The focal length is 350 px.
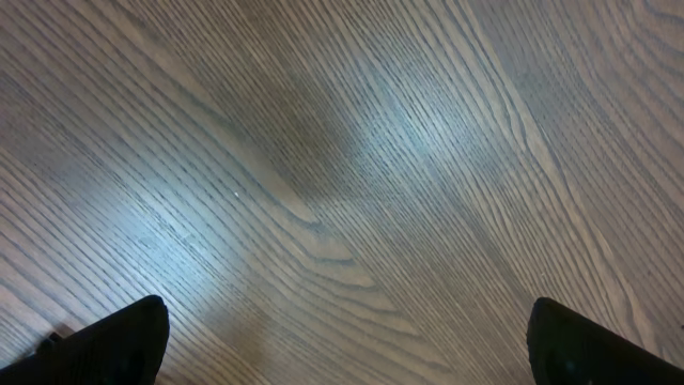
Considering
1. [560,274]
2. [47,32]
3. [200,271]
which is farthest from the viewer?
[560,274]

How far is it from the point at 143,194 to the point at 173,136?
0.148 ft

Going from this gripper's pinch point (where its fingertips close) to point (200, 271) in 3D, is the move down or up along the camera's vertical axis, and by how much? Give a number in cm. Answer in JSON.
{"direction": "down", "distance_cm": 2.2}

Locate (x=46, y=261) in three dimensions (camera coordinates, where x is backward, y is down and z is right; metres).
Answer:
(-0.237, 0.047, -0.205)

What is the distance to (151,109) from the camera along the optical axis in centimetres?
21.5

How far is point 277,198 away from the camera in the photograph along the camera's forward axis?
0.240 metres

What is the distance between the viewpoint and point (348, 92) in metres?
0.223

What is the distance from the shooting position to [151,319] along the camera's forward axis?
0.082m

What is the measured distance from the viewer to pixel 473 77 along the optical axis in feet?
0.748

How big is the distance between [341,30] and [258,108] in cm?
7.1

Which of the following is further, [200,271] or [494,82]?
[200,271]

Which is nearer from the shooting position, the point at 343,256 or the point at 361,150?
the point at 361,150

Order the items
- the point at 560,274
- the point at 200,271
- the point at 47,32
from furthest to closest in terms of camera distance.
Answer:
the point at 560,274
the point at 200,271
the point at 47,32

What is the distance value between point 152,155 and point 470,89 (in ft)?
0.699

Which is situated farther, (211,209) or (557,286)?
(557,286)

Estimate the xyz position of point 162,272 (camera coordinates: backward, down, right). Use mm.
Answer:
(-248, 56, -130)

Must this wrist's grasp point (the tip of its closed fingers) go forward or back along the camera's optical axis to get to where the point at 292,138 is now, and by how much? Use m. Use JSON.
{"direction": "forward", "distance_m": 0.133}

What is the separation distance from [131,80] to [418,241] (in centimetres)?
21.8

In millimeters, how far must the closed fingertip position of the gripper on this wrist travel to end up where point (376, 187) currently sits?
156

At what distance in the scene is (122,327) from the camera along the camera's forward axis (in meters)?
0.073

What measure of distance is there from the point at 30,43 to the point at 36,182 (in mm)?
84

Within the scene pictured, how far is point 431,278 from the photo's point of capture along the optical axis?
0.271 m

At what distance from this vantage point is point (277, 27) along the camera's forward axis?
208 millimetres

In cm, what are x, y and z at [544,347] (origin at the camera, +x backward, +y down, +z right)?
(-8.1, 3.6, 4.8)

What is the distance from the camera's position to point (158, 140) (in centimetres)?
22.1

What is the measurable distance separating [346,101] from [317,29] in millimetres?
46

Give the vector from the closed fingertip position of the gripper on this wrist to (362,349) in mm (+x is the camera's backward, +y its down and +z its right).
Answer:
(-190, 94, 17)
